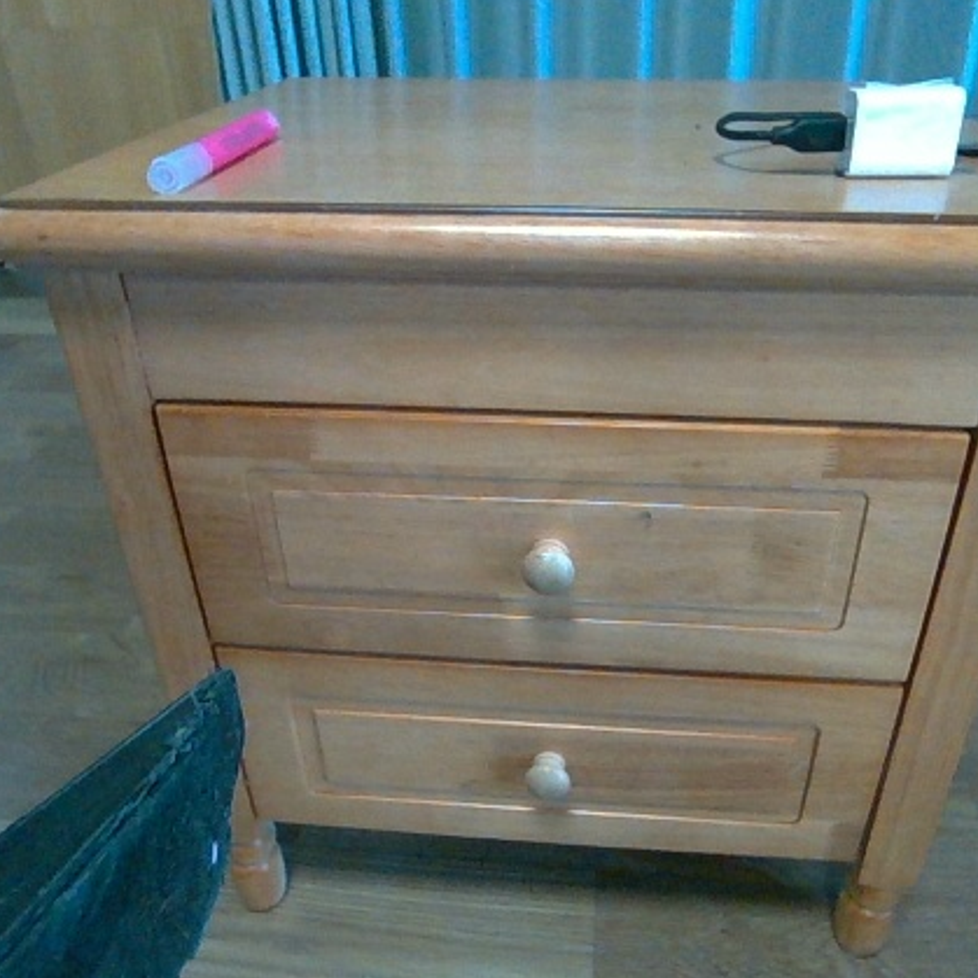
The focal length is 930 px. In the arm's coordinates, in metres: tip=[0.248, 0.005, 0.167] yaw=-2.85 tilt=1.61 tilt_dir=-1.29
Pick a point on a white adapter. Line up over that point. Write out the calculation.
White adapter: pixel (904, 129)
Where the gripper would land: below the image
Error right in the image ~ 0.155 m
Error up in the image ~ 0.348 m
Image right, in the arm's axes = (cos(yaw), sin(yaw)) = (cos(-2.85), sin(-2.85)) = (-0.958, -0.287)
Image up, in the arm's axes = (-sin(yaw), cos(yaw)) = (0.287, -0.958)
Move = error right * image right + error up * image up = 0.155 * (-0.958, -0.287) + 0.348 * (0.287, -0.958) = (-0.049, -0.378) m
Target = tip + move = (0.248, 0.005) + (-0.049, -0.378) = (0.199, -0.373) m
Length of the move = sqrt((-0.049)**2 + (-0.378)**2) = 0.381 m
Already lined up (within 0.02 m)? 0.381 >= 0.02, so no
